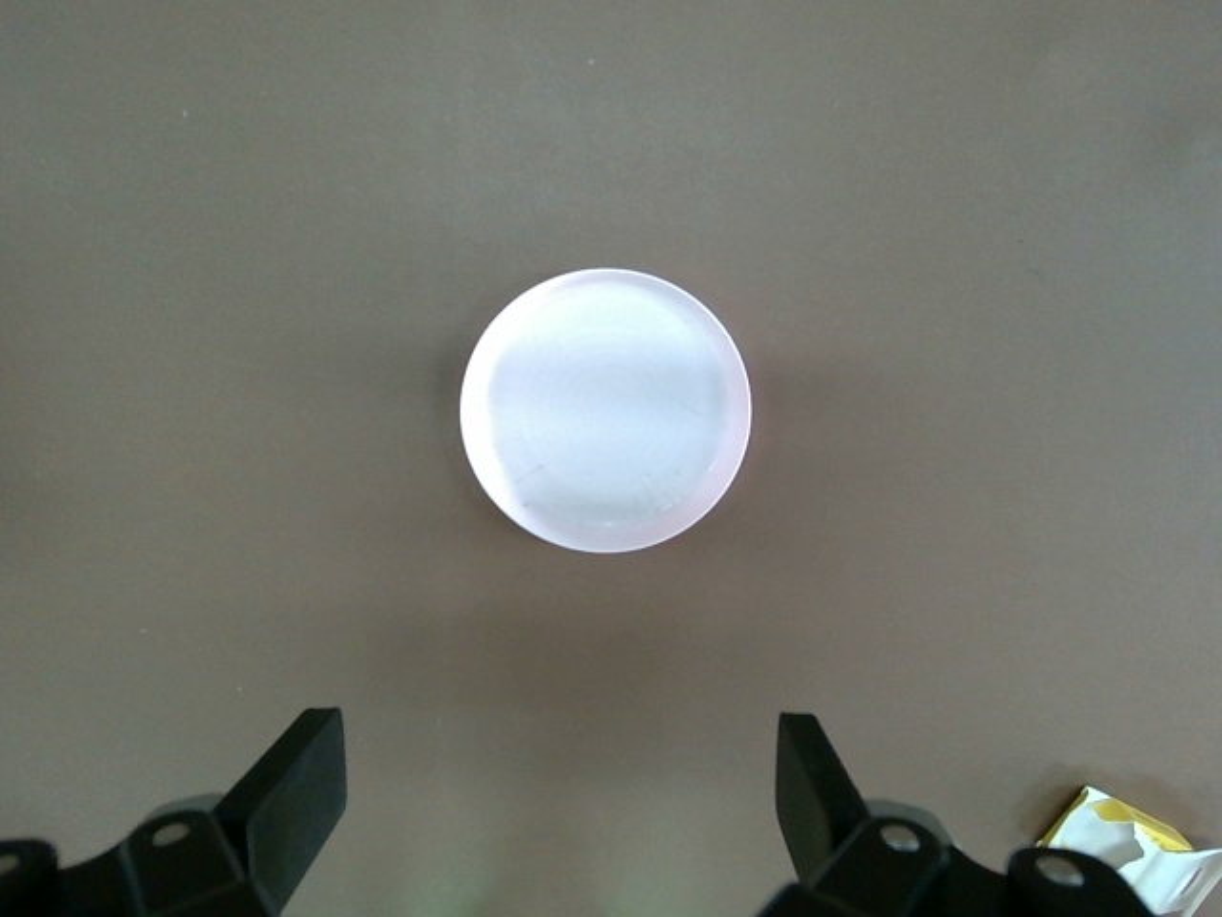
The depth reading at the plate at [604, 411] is 48.5 centimeters.
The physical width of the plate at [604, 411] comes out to 18.7 centimeters.
